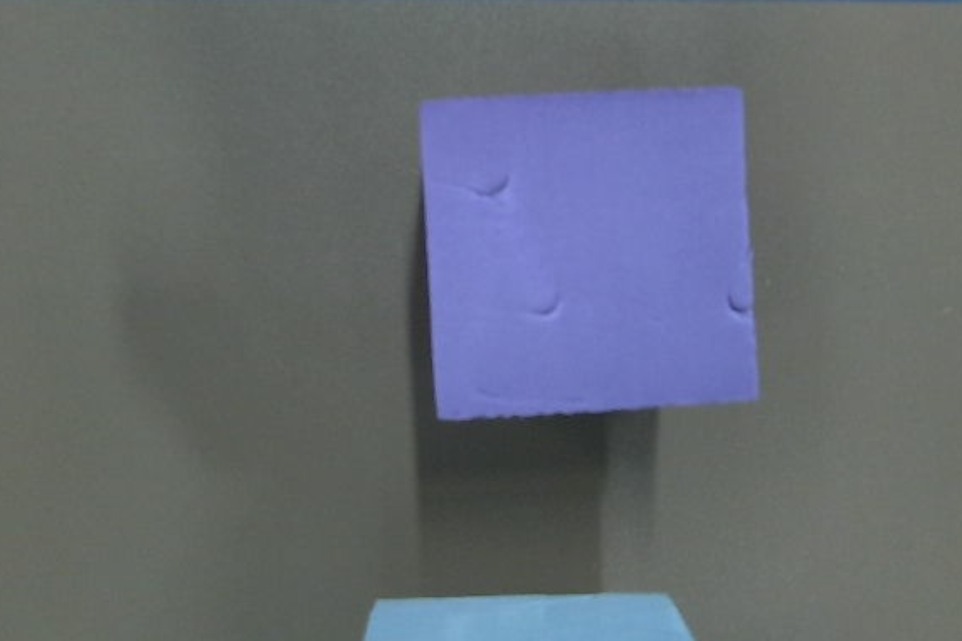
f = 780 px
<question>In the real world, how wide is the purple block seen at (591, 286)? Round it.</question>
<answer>around 6 centimetres</answer>
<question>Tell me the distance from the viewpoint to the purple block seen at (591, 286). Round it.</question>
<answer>around 14 centimetres</answer>
